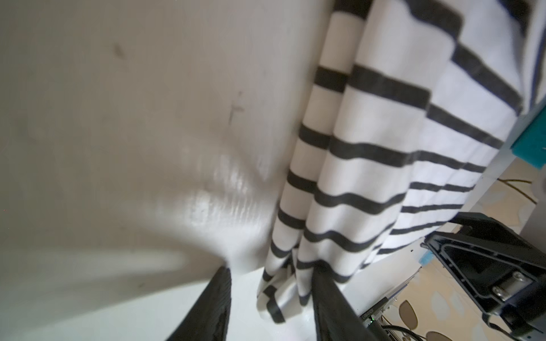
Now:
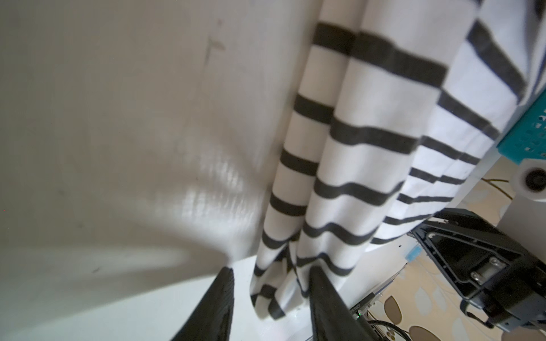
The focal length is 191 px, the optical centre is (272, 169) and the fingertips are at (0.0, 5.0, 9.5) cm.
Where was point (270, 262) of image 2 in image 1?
[277, 269]
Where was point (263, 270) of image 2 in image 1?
[271, 276]
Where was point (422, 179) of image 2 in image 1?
[425, 190]
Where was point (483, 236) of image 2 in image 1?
[504, 249]
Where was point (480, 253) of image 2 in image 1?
[502, 267]
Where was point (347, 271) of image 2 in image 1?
[347, 278]
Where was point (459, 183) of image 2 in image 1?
[466, 190]
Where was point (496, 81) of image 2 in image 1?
[493, 99]
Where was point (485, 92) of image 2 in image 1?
[483, 109]
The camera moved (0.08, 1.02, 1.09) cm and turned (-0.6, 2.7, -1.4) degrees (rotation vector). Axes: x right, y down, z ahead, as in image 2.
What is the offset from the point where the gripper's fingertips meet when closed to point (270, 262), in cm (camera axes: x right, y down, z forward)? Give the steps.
Match in image 1: (277, 269)
Lens distortion: small, but non-square pixels can throw off triangulation
Depth by eye ≈ 9.2 cm
Right of the camera ≈ -0.1 cm
Down from the camera ≈ 4.2 cm
From the fingertips = (right, down, depth) − fingertips = (-0.1, 4.2, 9.2) − (0.0, 5.0, 9.5) = (-0.1, -0.8, -0.3) cm
Between the fingers? yes
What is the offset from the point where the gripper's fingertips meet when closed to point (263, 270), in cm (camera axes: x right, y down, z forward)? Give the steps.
Match in image 1: (271, 276)
Lens distortion: small
Corrected for the turn = (271, 276) rotated by (0.6, -2.7, 1.4) degrees = (259, 273)
Shift in x = 259 − 263 = -4 px, too small to triangulate
Depth by eye ≈ 9.3 cm
Right of the camera ≈ -0.4 cm
Down from the camera ≈ 4.6 cm
From the fingertips = (right, down, depth) − fingertips = (-0.4, 4.6, 9.3) − (0.0, 5.0, 9.5) = (-0.4, -0.4, -0.2) cm
Between the fingers? yes
